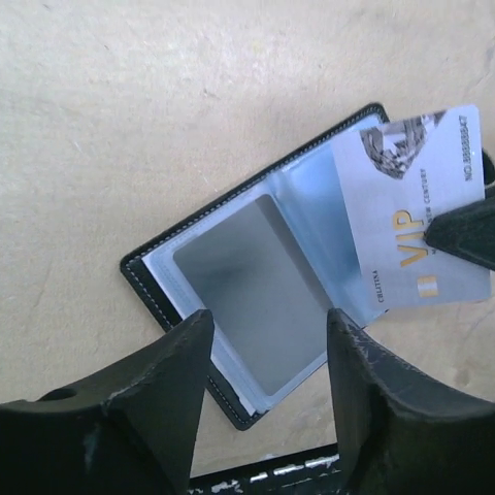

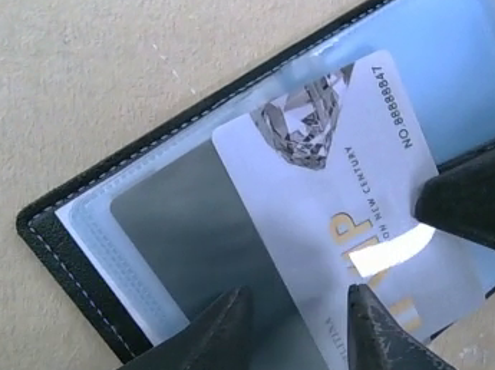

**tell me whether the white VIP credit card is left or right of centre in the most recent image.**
right

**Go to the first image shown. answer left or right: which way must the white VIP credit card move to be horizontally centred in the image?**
left

